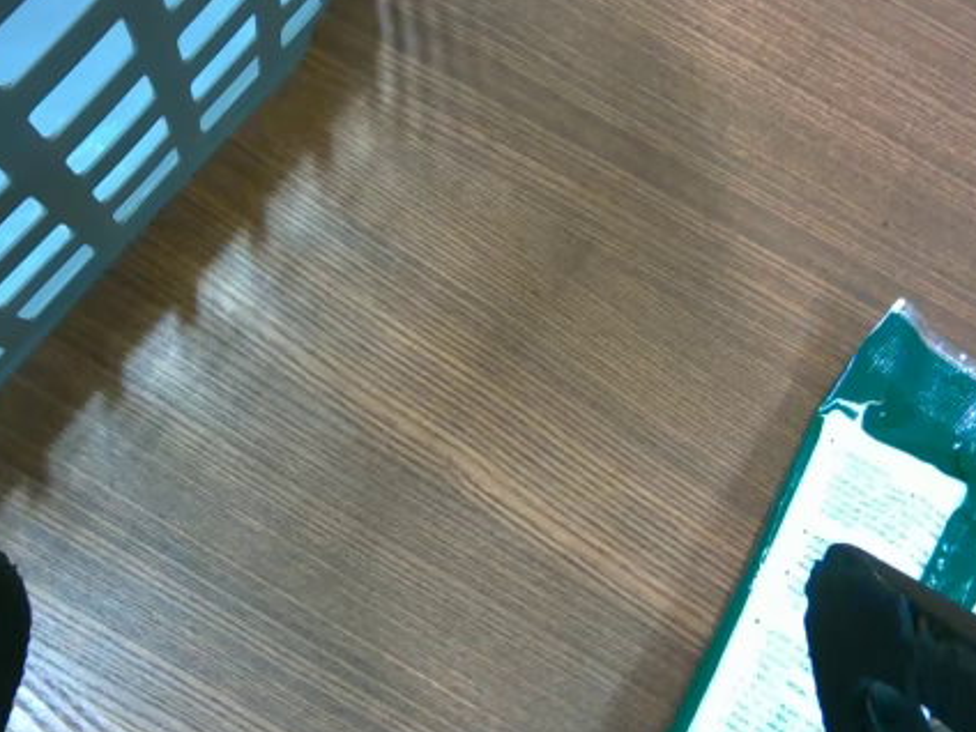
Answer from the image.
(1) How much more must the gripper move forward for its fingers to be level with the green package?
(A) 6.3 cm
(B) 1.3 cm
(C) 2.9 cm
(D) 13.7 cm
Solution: D
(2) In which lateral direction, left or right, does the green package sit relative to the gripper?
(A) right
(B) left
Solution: A
